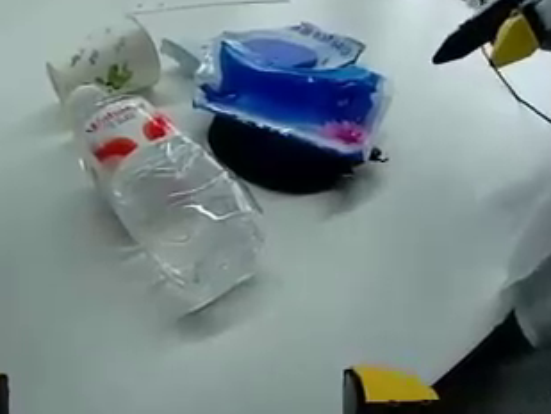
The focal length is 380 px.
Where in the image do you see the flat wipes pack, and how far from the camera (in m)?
[298, 93], 0.268 m

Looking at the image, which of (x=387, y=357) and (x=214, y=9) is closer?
(x=387, y=357)

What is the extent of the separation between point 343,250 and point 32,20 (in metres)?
0.597

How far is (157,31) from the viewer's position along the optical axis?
0.434m

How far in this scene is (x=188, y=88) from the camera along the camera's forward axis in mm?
328

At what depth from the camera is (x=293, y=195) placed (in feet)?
0.809

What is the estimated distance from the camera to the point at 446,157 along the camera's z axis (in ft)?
1.026

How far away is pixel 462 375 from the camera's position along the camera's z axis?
0.173 m

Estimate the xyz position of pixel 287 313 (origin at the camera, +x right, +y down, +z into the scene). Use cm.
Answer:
(0.8, 5.3, 18.6)

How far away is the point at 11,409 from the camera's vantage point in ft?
0.394

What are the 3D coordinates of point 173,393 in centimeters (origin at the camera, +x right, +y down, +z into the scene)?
(-4.1, 8.2, 14.7)

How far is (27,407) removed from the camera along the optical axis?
0.123m

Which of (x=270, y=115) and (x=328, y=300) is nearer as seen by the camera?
(x=328, y=300)

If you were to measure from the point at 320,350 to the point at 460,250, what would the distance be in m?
0.130

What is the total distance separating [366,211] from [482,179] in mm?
141

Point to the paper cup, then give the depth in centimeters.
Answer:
[107,63], 25.6 centimeters

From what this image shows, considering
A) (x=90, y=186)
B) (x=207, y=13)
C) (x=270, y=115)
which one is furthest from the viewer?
(x=207, y=13)

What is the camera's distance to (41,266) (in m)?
0.177

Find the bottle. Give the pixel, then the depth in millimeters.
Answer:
(168,200), 173 millimeters

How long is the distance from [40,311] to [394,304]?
7.50 inches
